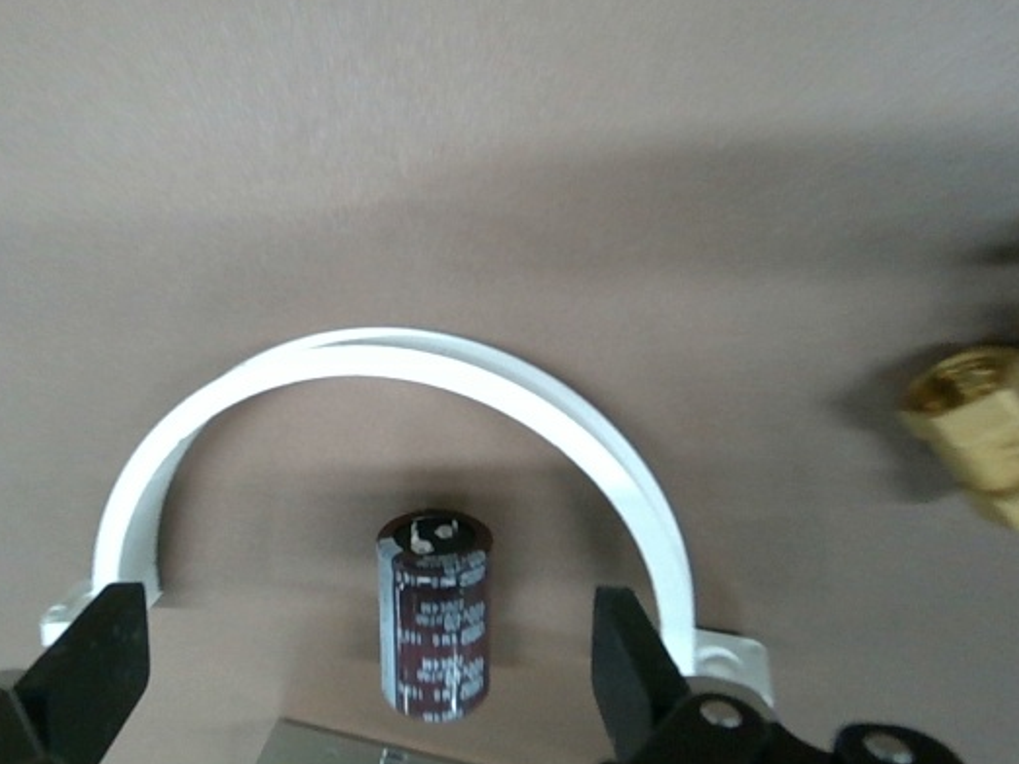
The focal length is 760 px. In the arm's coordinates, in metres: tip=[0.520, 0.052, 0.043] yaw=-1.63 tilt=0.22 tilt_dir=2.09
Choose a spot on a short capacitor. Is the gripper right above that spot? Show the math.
Short capacitor: at (431, 552)
Where the gripper would land: (393, 572)
Gap right in the picture ≈ 0.010 m
Gap up in the picture ≈ 0.004 m
Picture right, in the arm's axes = (cos(yaw), sin(yaw)) = (cos(-1.63), sin(-1.63)) = (-0.059, -0.998)
Picture up, in the arm's axes = (-sin(yaw), cos(yaw)) = (0.998, -0.059)
Move = gap right × picture right + gap up × picture up = 0.010 × (-0.059, -0.998) + 0.004 × (0.998, -0.059) = (0.003, -0.010) m
Goal = tip + move = (0.520, 0.052) + (0.003, -0.010) = (0.523, 0.042) m
Distance to move = √(0.003² + (-0.010)²) = 0.010 m
Lined up (within 0.02 m)? 0.010 < 0.02, so yes
